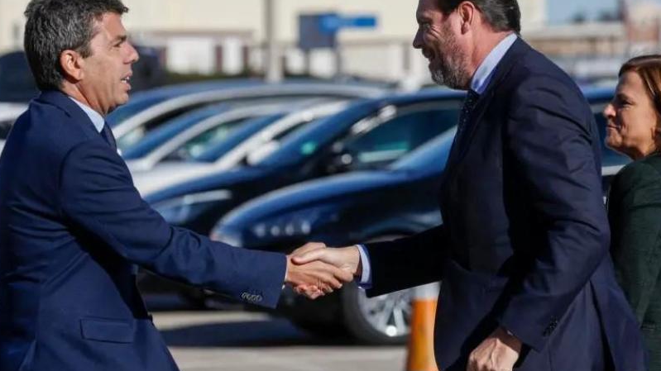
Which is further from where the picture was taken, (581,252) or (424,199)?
(424,199)

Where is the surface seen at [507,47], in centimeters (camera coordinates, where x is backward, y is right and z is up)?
(-453, 44, 35)

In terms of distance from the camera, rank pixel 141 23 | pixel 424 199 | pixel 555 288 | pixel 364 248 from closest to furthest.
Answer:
pixel 555 288 → pixel 364 248 → pixel 424 199 → pixel 141 23

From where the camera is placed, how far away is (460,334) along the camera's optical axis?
4483mm

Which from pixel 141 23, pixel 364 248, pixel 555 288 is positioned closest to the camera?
pixel 555 288

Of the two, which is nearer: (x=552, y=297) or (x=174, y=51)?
(x=552, y=297)

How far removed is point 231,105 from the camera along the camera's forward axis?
1656 centimetres

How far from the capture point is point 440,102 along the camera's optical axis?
13.0 m

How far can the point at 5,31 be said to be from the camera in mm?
59590

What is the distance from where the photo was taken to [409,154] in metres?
12.0

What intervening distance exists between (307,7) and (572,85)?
63.5 metres

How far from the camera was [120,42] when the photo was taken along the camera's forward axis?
4.76 meters

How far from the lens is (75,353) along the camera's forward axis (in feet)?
14.8

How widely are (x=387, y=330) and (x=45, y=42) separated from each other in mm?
6893

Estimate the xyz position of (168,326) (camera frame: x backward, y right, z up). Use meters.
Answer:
(-12.68, -1.14, -0.99)

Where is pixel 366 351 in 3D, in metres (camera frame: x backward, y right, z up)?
(-11.18, 0.22, -1.03)

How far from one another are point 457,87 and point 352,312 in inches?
260

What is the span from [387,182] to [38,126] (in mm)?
6870

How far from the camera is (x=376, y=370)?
34.0 ft

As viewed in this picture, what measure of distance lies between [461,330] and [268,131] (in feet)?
34.0

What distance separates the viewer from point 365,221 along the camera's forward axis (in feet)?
36.5

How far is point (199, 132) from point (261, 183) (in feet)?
8.79

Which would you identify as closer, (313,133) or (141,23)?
(313,133)
